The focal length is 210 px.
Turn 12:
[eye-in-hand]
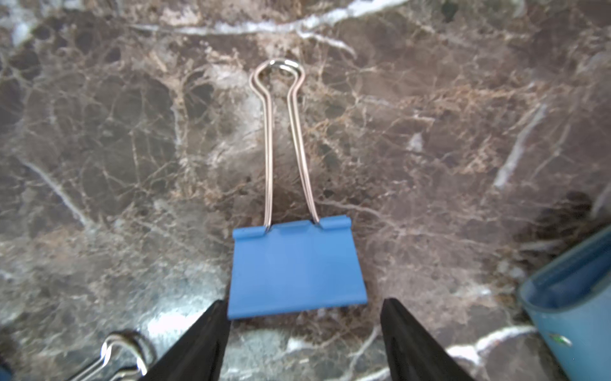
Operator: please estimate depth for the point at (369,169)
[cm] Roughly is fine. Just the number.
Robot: 10
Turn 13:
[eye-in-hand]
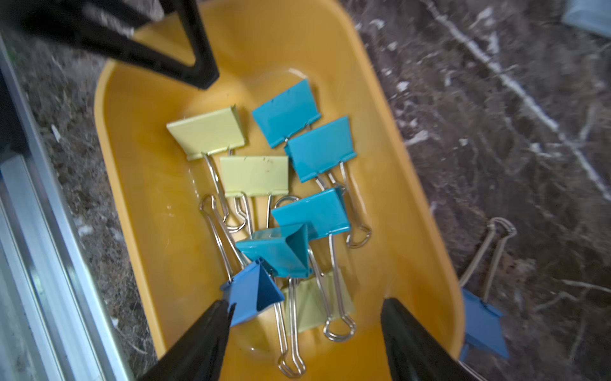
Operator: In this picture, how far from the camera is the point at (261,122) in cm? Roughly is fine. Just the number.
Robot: 17
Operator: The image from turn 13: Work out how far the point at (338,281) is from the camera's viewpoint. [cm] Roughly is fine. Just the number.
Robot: 17
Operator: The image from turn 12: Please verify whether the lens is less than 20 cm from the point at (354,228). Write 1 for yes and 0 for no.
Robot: 1
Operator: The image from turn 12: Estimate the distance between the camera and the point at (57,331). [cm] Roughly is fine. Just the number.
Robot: 10
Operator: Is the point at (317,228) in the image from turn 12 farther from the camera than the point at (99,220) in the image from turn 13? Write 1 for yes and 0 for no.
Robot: 0
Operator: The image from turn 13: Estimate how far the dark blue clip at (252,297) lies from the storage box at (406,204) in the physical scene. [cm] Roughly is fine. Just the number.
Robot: 11
